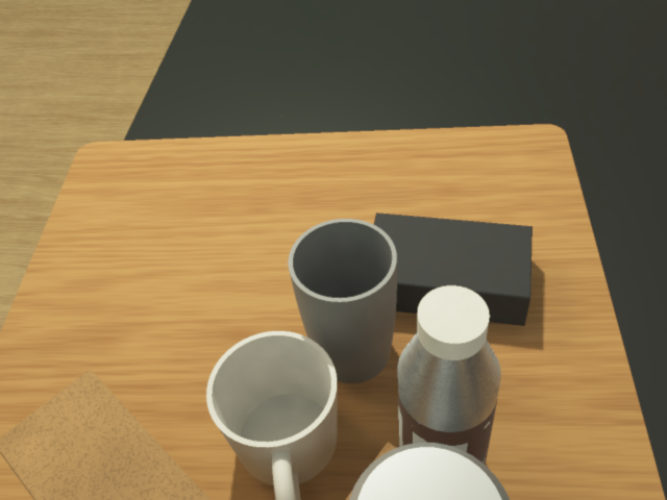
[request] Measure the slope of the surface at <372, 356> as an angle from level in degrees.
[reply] 85°.
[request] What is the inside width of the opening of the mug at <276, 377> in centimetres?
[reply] 6.6 centimetres.
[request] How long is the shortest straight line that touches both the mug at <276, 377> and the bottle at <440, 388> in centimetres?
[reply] 3.5 centimetres.
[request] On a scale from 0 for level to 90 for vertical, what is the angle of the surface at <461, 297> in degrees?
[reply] 0°.
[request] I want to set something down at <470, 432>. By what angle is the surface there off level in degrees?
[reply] 90°.
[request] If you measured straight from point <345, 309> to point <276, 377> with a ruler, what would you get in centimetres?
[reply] 8.1 centimetres.
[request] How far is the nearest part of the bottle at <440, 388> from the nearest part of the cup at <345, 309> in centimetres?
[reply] 4.1 centimetres.
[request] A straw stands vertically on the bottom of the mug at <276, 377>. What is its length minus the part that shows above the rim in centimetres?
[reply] 5.9 centimetres.
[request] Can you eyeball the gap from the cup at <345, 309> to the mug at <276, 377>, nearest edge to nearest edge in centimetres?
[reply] 0.8 centimetres.
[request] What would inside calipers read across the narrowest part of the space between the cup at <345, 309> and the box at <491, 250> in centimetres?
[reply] 0.7 centimetres.
